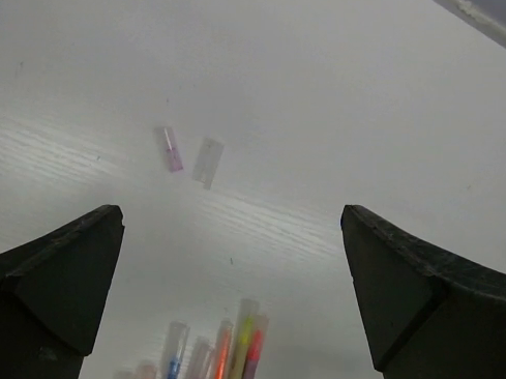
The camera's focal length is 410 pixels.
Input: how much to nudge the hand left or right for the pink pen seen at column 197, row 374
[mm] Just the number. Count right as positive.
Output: -38
